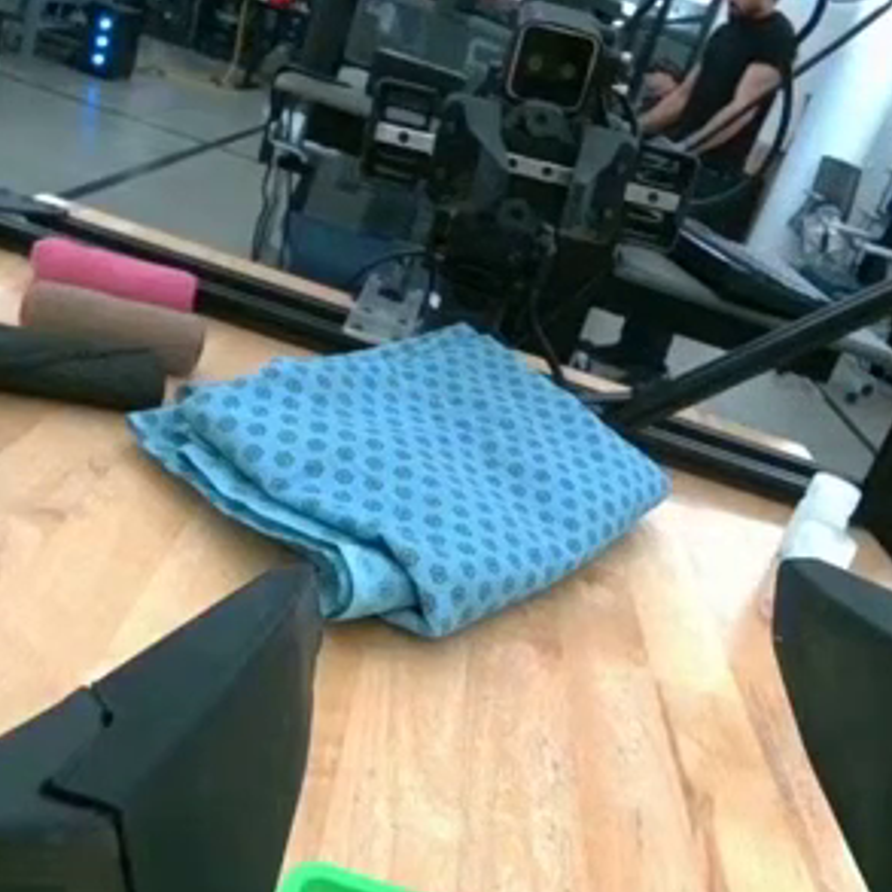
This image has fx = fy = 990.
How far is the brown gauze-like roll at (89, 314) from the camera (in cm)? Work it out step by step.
Real size: about 10.7 cm
Edges: (24, 293), (198, 350)
Size in pixels = sqrt((198 - 24)^2 + (350 - 293)^2) = 183 px
Depth = focal length * real size / size in pixels = 990 * 10.7 / 183 = 57.9 cm
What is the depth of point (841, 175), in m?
4.976
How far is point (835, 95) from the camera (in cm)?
501.0
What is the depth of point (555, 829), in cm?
36.4
